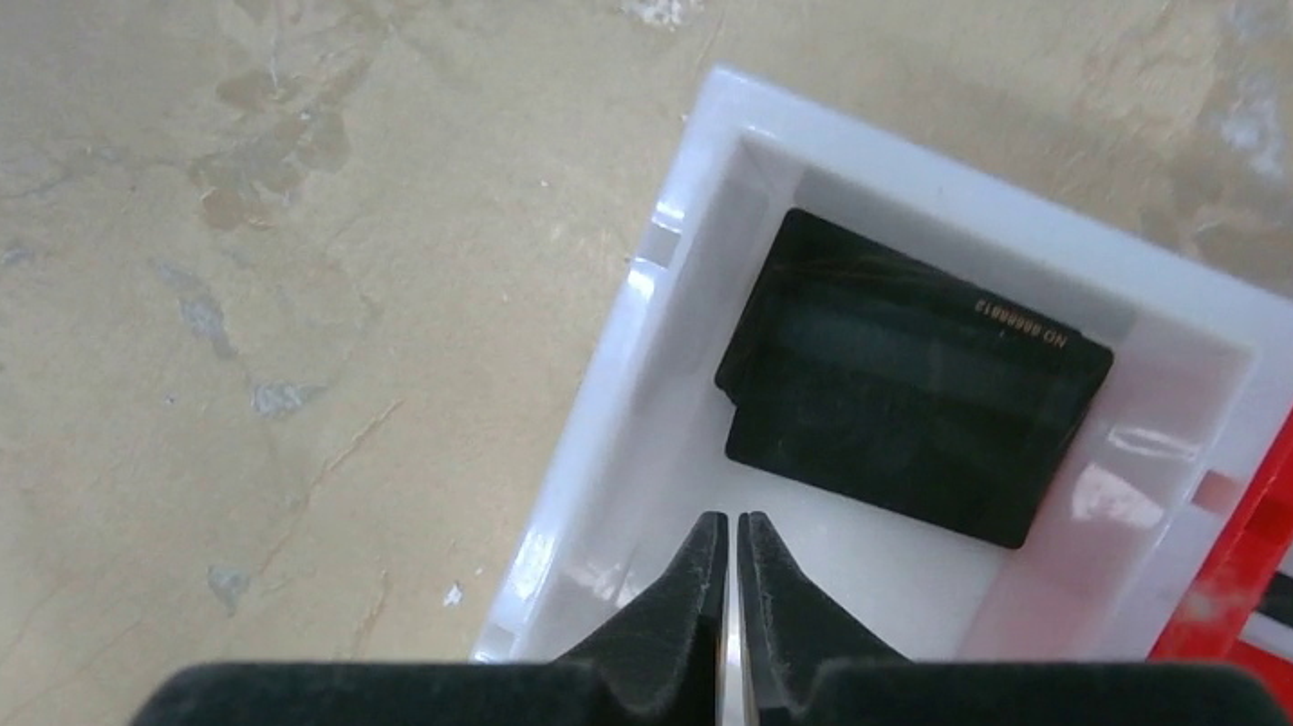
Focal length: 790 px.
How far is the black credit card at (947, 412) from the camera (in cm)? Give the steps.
True span: about 9.4 cm
Opposite edges: (739, 322), (1061, 461)
Span in pixels = sqrt((1061 - 739)^2 + (461 - 322)^2) = 351 px
Depth = focal length * true span / span in pixels = 790 * 9.4 / 351 = 21.2 cm
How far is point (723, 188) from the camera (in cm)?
14.8
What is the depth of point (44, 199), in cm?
26.0
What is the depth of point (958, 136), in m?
0.21
